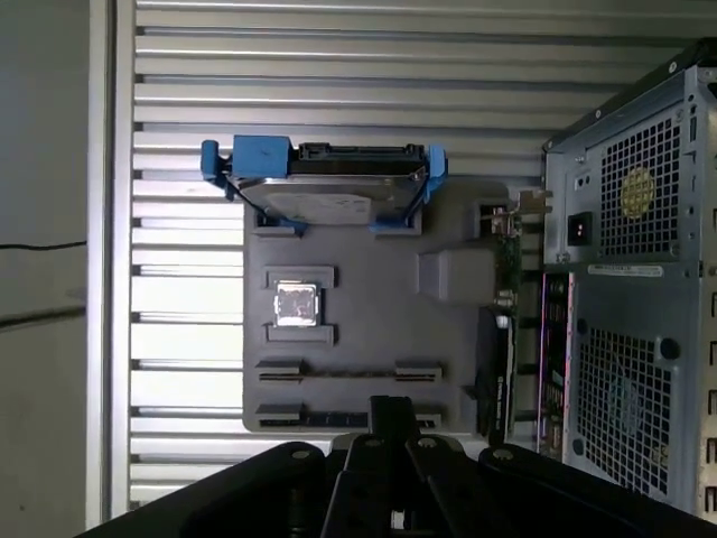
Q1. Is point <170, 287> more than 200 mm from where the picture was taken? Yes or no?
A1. yes

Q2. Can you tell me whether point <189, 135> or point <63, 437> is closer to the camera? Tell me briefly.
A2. Point <189, 135> is closer.

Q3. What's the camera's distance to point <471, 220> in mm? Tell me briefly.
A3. Close to 335 mm.

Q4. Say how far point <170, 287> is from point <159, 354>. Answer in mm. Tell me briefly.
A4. That's roughly 57 mm.

